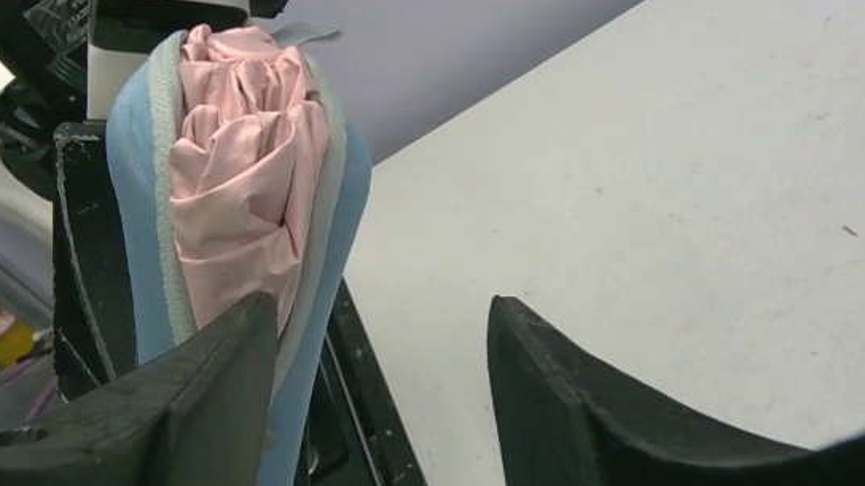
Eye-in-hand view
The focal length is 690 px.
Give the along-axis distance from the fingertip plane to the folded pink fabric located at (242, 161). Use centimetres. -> About 1.6 centimetres.
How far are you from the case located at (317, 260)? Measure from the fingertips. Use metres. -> roughly 0.020 metres
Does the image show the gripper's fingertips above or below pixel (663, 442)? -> In the image, the gripper's fingertips are above pixel (663, 442).
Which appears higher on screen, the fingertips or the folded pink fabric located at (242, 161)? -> The folded pink fabric located at (242, 161) is higher in the 2D image.
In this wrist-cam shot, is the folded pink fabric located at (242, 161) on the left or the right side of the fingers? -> I'd say left.
